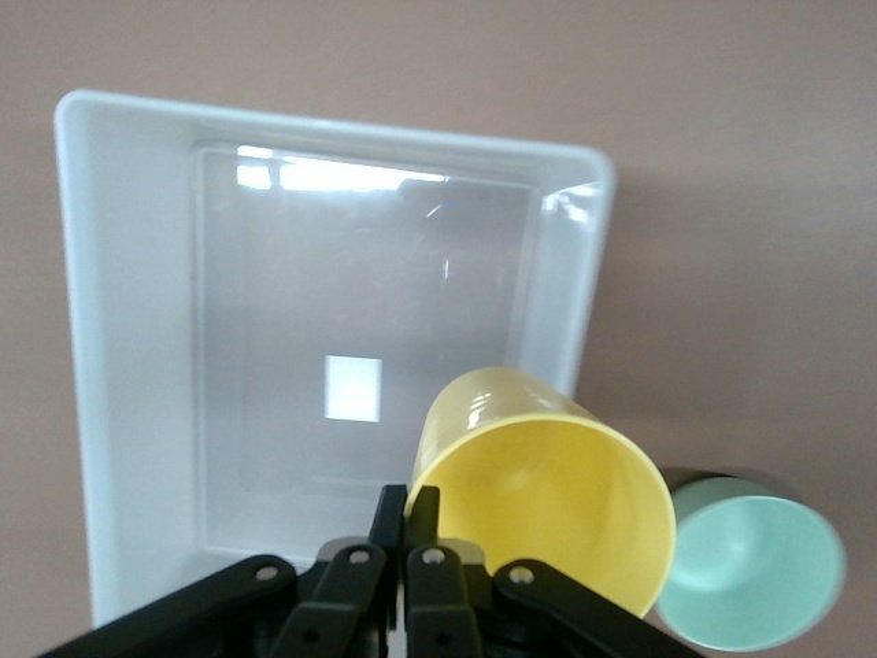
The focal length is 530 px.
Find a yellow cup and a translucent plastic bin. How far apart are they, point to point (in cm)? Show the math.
Yellow cup: at (540, 483), depth ≈ 22.8 cm
Translucent plastic bin: at (284, 280), depth ≈ 34.9 cm
Gap in the image plane ≈ 17.7 cm
Depth gap = 34.9 - 22.8 = 12.1 cm
Straight-line distance = sqrt(gap in the image plane^2 + depth gap^2) = sqrt(17.7^2 + 12.1^2) = 21.4 cm
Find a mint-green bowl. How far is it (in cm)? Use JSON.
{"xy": [759, 562], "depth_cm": 39.4}
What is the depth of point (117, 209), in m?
0.280
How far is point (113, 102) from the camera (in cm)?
23.5
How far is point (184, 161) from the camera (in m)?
0.329
